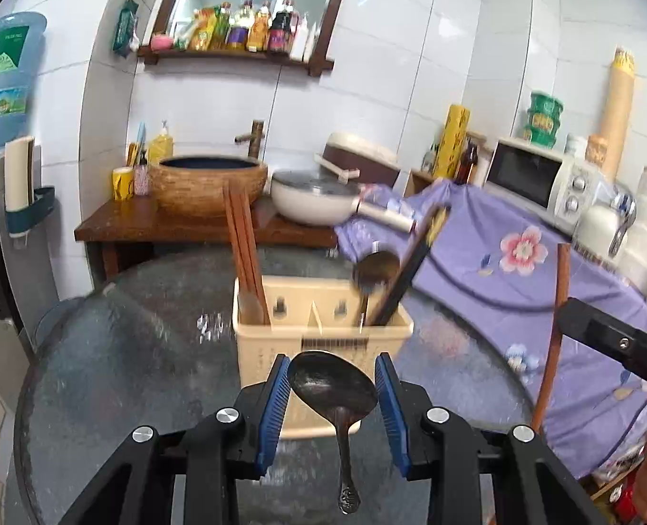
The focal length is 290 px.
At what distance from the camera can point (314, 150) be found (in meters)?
1.169

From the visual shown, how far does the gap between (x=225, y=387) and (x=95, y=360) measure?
19.2 cm

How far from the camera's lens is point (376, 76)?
106.9 cm

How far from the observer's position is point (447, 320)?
0.543 meters

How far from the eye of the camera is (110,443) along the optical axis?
19.7 centimetres

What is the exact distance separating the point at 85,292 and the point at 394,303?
996 millimetres

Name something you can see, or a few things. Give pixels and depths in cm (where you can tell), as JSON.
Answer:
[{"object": "cream utensil holder", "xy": [321, 327]}, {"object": "round glass table", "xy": [121, 346]}, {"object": "purple flowered cloth", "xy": [549, 270], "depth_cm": 63.2}, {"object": "wooden side table", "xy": [155, 223], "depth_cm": 71.0}, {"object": "dark metal spoon", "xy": [335, 394], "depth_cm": 10.6}, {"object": "white pan", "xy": [312, 199], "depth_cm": 80.1}]

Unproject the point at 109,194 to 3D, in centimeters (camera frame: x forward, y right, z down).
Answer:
(82.6, -77.2, -26.3)

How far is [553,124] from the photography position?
2.457ft

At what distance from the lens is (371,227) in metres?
0.874

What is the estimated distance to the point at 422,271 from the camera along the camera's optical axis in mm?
821

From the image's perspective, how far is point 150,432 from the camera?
0.214 ft

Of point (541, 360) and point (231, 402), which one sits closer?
point (231, 402)

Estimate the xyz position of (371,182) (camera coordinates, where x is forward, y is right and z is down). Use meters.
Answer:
(1.036, 0.174, -0.298)

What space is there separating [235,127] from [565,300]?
1.177 metres

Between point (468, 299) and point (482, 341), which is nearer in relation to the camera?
point (482, 341)

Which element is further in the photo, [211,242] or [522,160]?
[522,160]

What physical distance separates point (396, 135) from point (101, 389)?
1.364 m
